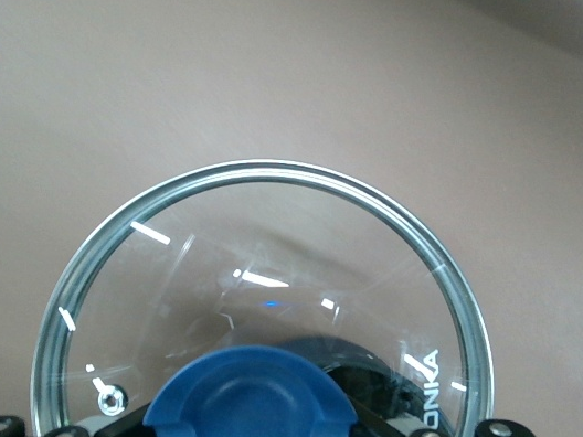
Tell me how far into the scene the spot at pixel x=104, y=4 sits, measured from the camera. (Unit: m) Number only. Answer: 0.332
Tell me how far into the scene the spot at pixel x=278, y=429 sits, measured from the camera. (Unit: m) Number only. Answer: 0.120
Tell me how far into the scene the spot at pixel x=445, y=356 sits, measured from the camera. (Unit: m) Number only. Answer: 0.279
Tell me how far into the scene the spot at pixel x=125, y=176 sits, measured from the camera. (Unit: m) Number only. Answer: 0.329
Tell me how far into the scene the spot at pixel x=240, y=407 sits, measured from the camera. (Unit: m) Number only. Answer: 0.121
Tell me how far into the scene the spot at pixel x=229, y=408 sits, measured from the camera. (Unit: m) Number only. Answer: 0.121
